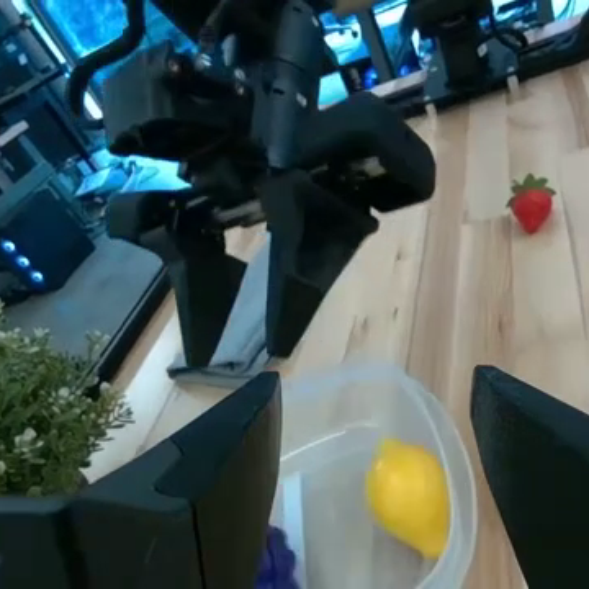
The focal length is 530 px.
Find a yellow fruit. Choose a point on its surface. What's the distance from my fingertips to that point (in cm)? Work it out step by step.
Where the fingertips would meet: pixel (373, 392), depth ≈ 11.0 cm
Yellow fruit: pixel (408, 496), depth ≈ 26.3 cm
Ahead = object depth − fingertip depth = 26.3 − 11.0 = 15.3 cm
Right of the fingertips ≈ 3.2 cm
Down from the fingertips ≈ 7.9 cm
Total distance = √(ahead² + right² + down²) = √(15.3² + 3.2² + 7.9²) = 17.5 cm
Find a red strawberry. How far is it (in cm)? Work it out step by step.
Position in the image: (532, 193)
Edge pixels: (519, 182), (546, 220)
Span in pixels = √((546 − 519)² + (220 − 182)²) = 47 px
Physical span ≈ 3.8 cm
Depth = focal length × physical span ÷ span in pixels = 530 × 3.8 ÷ 47 = 42.9 cm
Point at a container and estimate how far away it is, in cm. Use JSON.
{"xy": [357, 406], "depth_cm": 37.9}
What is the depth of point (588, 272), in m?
0.384
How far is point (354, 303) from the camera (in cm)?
47.4
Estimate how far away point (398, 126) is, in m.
0.219
